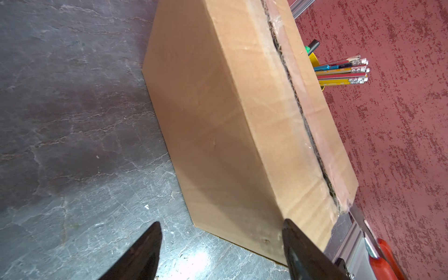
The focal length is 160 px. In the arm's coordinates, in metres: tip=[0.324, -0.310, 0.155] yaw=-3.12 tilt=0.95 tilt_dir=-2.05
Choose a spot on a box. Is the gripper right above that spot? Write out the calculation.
Box: pixel (260, 160)
Spot straight below the gripper: (159, 212)
Gap right in the picture ≈ 0.014 m
Gap up in the picture ≈ 0.037 m
Picture right, in the arm's axes = (cos(yaw), sin(yaw)) = (cos(-3.12), sin(-3.12)) = (-1.000, -0.022)
Picture up, in the arm's axes = (-sin(yaw), cos(yaw)) = (0.022, -1.000)
Move = gap right × picture right + gap up × picture up = 0.014 × (-1.000, -0.022) + 0.037 × (0.022, -1.000) = (-0.013, -0.037) m
Target = tip + move = (0.324, -0.310) + (-0.013, -0.037) = (0.311, -0.347) m
Length of the move = √((-0.013)² + (-0.037)²) = 0.039 m
Lined up (within 0.02 m)? 0.039 ≥ 0.02, so no
